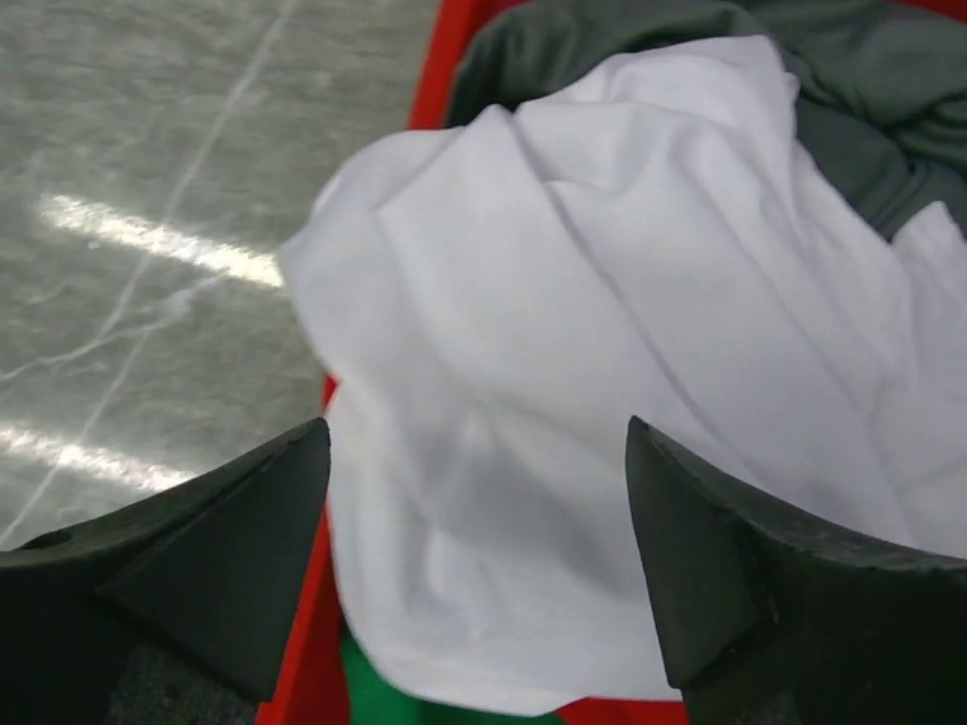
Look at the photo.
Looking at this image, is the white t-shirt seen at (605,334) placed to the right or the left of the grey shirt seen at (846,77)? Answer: left
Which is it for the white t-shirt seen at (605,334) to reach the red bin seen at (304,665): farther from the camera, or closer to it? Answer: farther
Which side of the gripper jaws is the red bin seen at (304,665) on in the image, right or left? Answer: left
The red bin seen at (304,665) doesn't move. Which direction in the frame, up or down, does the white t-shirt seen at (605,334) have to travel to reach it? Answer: down
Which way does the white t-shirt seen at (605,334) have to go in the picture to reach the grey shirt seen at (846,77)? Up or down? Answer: up
